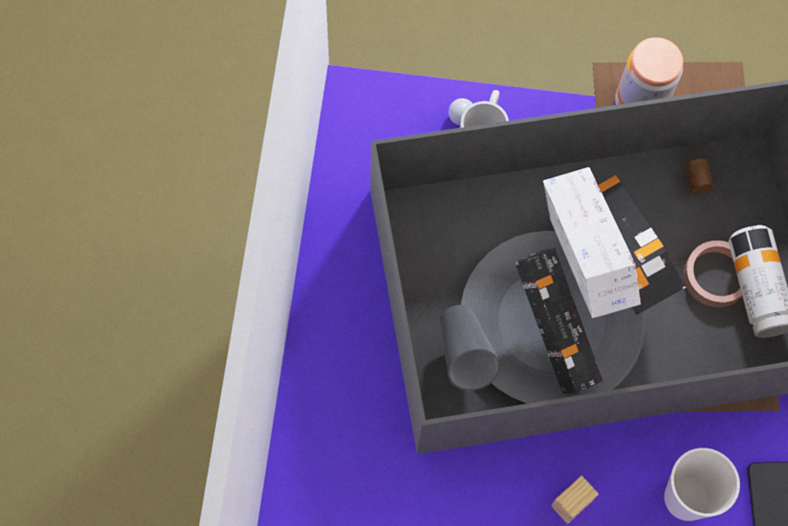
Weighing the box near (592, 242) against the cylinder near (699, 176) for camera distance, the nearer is the box.
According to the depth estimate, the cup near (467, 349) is 1.88 meters from the camera.
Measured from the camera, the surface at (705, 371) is 2.01 meters away.
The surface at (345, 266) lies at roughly 2.05 meters from the camera.
